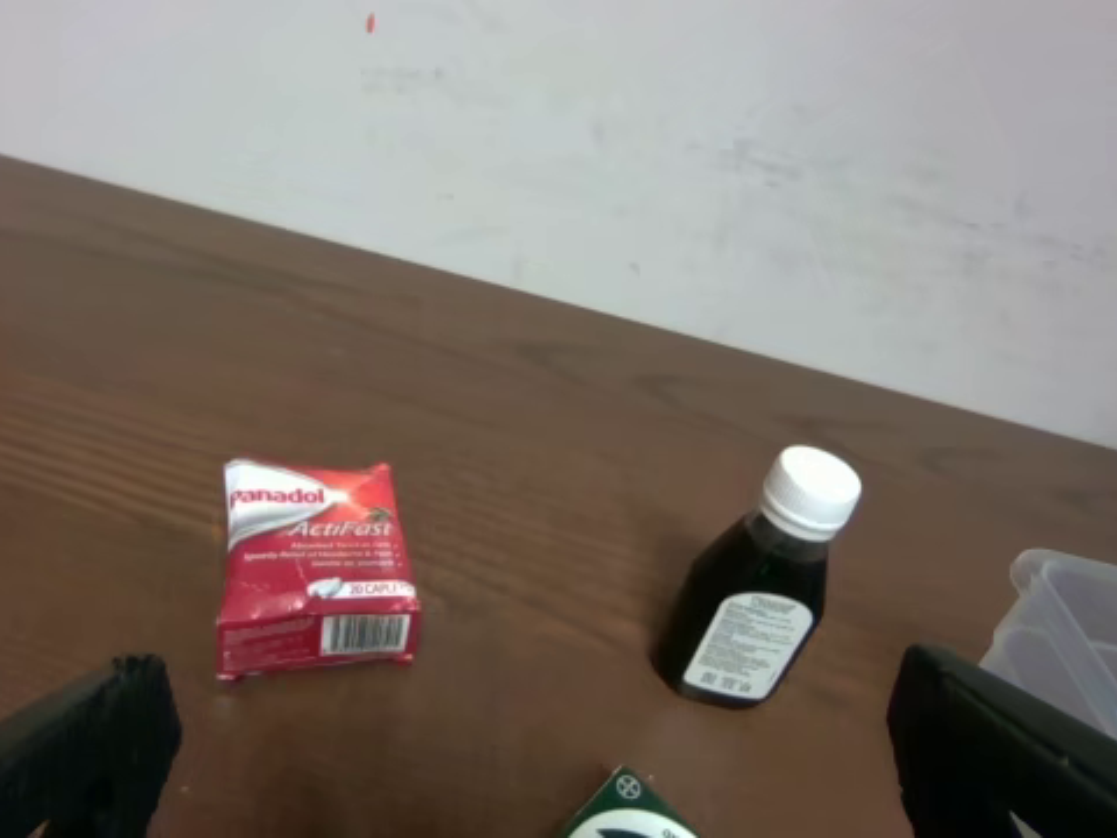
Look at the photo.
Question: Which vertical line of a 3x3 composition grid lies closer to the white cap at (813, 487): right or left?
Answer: right

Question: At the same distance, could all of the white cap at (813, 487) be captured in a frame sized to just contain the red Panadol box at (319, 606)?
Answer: yes

